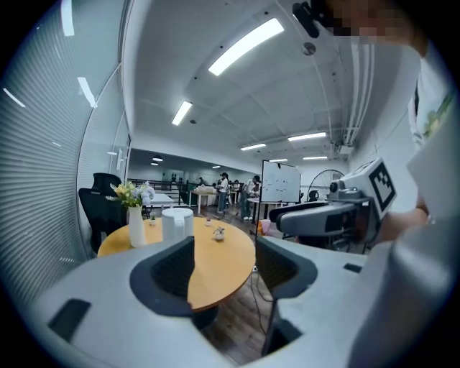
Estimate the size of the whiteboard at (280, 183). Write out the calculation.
Actual span ≈ 80.1 cm
Opposite edges: (279, 202), (282, 164)
Apparent span = sqrt((282 - 279)^2 + (202 - 164)^2) = 38 px
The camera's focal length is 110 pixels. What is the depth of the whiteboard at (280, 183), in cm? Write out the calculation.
Distance = focal length * actual span / apparent span = 110 * 80.1 / 38 = 231.9 cm
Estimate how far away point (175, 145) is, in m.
3.630
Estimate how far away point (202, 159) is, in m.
4.338
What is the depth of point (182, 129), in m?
3.664
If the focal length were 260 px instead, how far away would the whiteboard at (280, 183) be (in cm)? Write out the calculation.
Distance = focal length * actual span / apparent span = 260 * 80.1 / 38 = 548.1 cm
